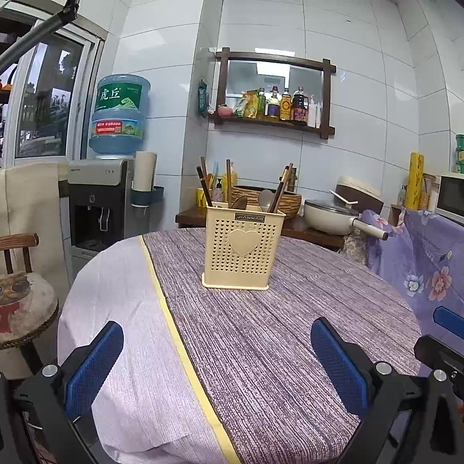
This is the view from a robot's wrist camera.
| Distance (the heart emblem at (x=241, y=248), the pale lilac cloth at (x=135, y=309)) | 21.1cm |
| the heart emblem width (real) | 5.0cm |
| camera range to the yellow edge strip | 30.7cm |
